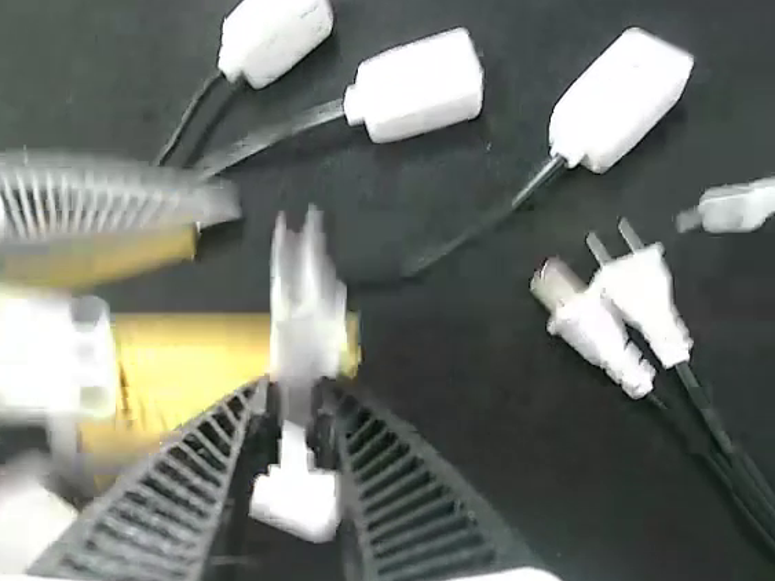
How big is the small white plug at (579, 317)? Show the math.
Actual size ≈ 5.3 cm
Opposite edges: (533, 278), (653, 379)
Apparent size = √((653 - 533)² + (379 - 278)²) = 157 px
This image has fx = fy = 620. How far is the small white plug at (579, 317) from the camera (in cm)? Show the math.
Distance from the camera = focal length · actual size / apparent size = 620 · 5.3 / 157 = 20.9 cm
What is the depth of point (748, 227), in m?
0.219
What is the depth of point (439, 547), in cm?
8.7
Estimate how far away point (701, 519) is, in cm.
19.6
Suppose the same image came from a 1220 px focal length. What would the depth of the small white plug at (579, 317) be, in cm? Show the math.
Distance from the camera = focal length · actual size / apparent size = 1220 · 5.3 / 157 = 41.2 cm
